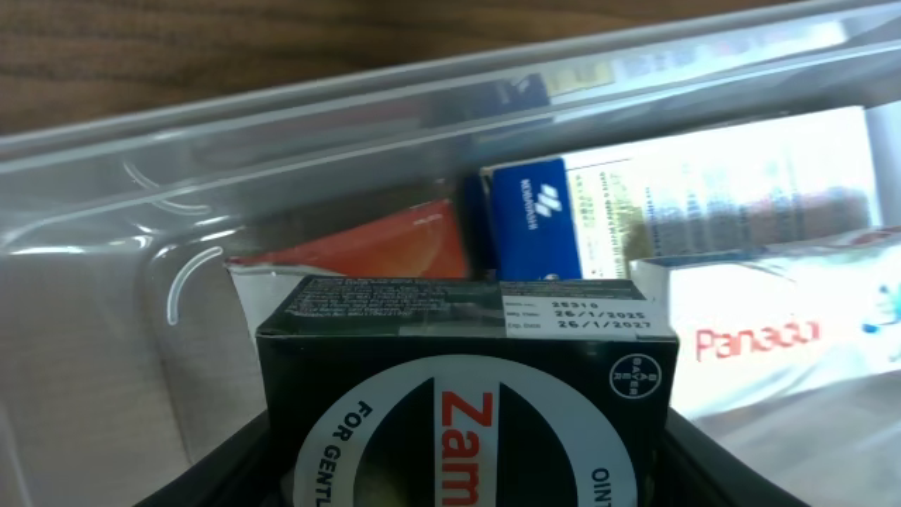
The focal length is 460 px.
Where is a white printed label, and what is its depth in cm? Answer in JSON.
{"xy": [542, 317], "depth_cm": 7.1}
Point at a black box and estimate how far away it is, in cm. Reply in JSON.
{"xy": [468, 393], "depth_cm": 6.7}
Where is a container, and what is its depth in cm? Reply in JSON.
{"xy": [145, 195], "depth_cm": 15.8}
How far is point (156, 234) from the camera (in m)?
0.159
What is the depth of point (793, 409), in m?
0.221
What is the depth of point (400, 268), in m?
0.142
